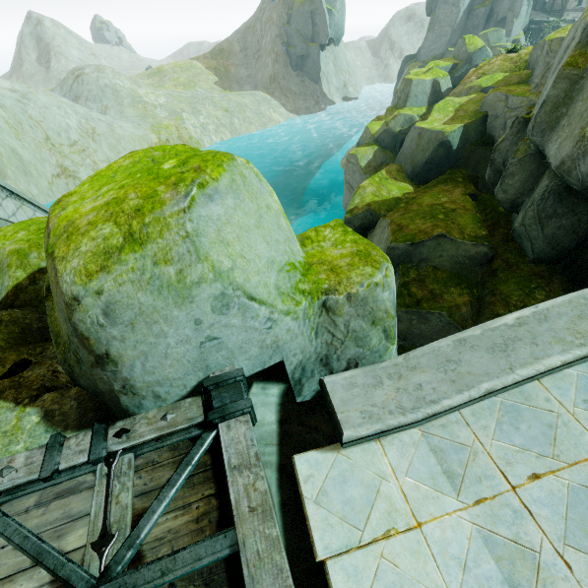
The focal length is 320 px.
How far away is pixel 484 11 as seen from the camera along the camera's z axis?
1588 inches

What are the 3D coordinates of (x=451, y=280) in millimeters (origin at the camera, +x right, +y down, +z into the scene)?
(5789, -491, 11405)

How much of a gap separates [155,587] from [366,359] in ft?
10.5

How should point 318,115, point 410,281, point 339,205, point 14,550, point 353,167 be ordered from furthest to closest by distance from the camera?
point 318,115, point 339,205, point 353,167, point 410,281, point 14,550

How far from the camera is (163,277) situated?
10.1ft

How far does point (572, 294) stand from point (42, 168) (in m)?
36.5

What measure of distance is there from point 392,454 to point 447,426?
2.15 feet

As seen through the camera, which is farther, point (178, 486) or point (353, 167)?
point (353, 167)

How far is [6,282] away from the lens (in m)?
5.95

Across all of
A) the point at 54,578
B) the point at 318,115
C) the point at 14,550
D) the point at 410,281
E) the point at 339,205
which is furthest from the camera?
the point at 318,115

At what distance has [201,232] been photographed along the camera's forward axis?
3197 mm

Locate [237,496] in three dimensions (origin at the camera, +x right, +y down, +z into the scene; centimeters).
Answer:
(-48, 174, 267)

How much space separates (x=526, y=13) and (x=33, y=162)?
61.0 meters

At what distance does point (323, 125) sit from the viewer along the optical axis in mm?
51826

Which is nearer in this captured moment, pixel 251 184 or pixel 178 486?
pixel 178 486

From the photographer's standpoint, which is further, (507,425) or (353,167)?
(353,167)

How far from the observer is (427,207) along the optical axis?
13.3 m

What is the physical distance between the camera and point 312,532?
2.55 m

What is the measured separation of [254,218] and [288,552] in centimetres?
332

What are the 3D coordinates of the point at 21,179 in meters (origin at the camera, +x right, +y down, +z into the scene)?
(-22.43, -9.37, 26.85)

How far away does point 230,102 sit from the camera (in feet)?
142

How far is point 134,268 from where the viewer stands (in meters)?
2.98

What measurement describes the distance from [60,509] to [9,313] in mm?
3840
